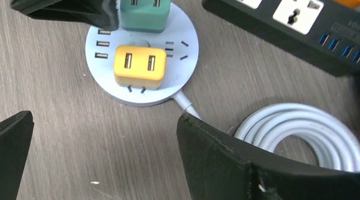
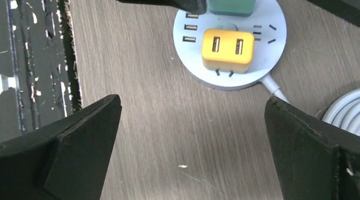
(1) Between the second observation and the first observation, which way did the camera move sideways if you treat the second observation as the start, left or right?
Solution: right
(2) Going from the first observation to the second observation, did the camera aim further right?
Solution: no
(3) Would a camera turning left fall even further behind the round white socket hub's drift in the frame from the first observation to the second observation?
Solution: yes
